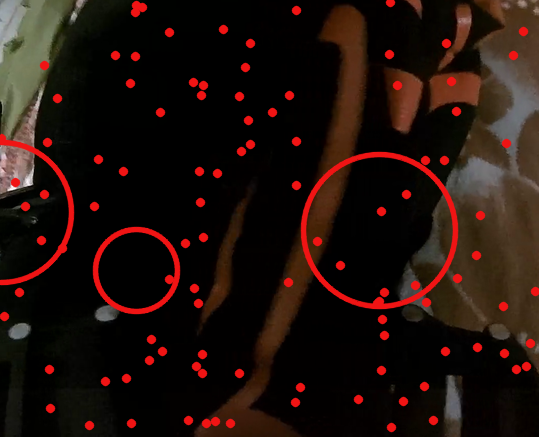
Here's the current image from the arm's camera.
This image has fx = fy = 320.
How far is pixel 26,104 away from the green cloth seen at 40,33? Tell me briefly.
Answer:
approx 17.9 centimeters
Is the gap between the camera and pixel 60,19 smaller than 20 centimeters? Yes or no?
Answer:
No.
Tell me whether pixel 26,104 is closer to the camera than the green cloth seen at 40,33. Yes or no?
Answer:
No.
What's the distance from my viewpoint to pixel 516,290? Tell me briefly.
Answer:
About 9.9 centimeters from the camera.
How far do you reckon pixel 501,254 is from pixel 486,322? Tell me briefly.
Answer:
2.9 centimeters or so.
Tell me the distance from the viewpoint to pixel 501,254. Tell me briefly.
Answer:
Roughly 10.5 centimeters from the viewpoint.
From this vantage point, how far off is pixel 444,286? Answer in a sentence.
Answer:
It's 11.7 centimeters away.
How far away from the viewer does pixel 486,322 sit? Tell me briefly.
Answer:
10.3 centimeters.
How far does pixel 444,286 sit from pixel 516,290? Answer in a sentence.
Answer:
They're about 3.4 centimeters apart.
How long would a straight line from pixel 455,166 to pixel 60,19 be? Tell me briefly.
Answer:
Just about 80.0 centimeters.
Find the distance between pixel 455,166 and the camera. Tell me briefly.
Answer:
12.1 centimeters or so.
